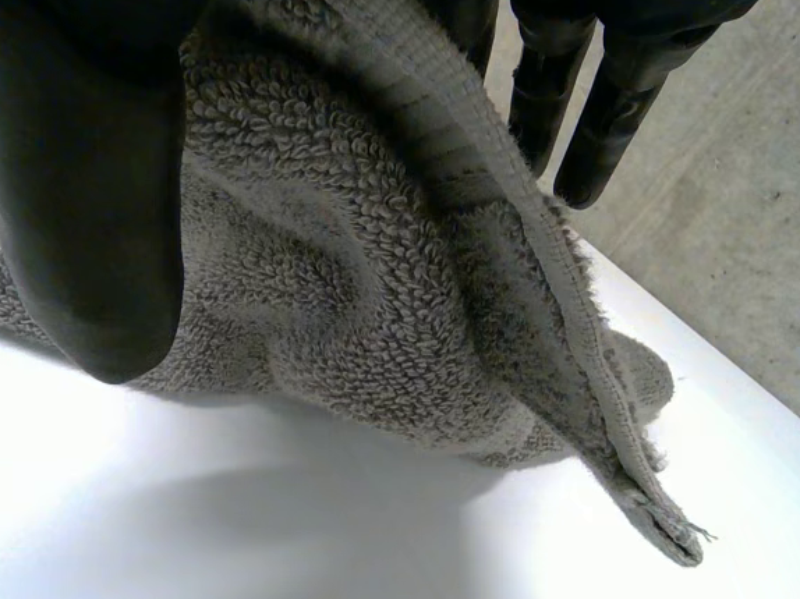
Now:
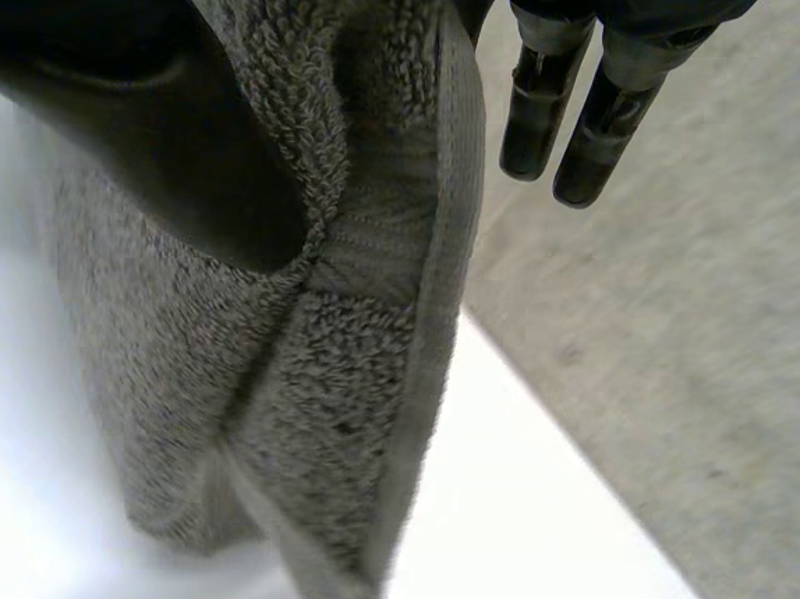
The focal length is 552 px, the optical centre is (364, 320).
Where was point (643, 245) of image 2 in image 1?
out of view
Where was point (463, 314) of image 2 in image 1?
[645, 290]
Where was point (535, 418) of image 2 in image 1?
[777, 414]
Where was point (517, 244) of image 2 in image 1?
[714, 200]
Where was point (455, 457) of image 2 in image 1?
[706, 460]
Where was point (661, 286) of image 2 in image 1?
out of view
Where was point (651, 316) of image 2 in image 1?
out of view
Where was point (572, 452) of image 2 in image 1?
out of view
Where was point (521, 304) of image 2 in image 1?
[729, 273]
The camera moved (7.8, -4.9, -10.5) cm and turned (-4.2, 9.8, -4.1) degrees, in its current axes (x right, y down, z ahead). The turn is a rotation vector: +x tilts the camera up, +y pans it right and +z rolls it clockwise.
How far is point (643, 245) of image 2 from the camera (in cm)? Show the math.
Match in image 1: out of view, so can't triangulate
Depth by eye ~ 64.4 cm
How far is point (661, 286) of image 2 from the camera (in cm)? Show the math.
Match in image 1: out of view, so can't triangulate
Depth by eye ~ 63.3 cm
